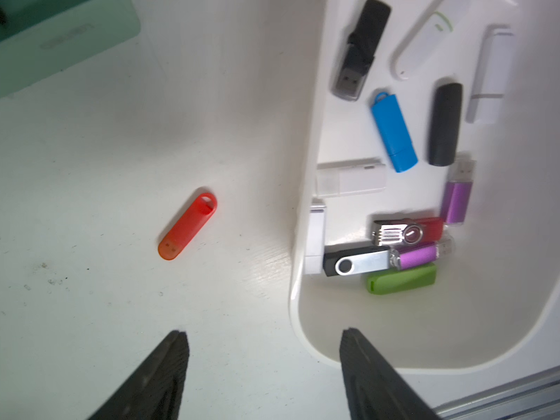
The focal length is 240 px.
**Question:** Can you see whether pixel [44, 60] or pixel [471, 196] is farther from the camera? Answer in JSON.
**Answer:** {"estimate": "pixel [471, 196]"}

**Question:** Which has the larger distance to the camera, pixel [105, 268] or the storage box at [294, 301]? Answer in JSON.
**Answer:** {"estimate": "pixel [105, 268]"}

**Question:** How much distance lies between the storage box at [294, 301] and pixel [196, 329], point to point in centimetres? Answer in JSON.
**Answer:** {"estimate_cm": 13.0}

